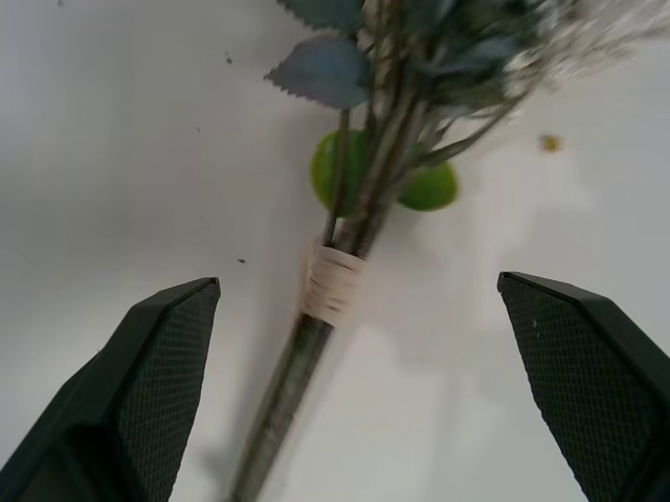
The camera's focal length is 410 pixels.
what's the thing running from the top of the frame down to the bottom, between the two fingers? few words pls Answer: A tied bunch of stems with leaves
Which is at less depth: the surface at x=135, y=378 or the surface at x=518, y=342? Answer: The nearer to the camera, of the surface at x=135, y=378 and the surface at x=518, y=342, is the surface at x=135, y=378.
Answer this for the image: the surface at x=428, y=462 closer to the camera than the pale binding located at x=332, y=284? Answer: nope
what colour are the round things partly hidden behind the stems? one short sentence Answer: They are bright green.
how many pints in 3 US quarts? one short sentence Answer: There are 6 US pints in 3 US quarts.
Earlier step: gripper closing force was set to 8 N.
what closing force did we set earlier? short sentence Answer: The closing force was set to 8 N.
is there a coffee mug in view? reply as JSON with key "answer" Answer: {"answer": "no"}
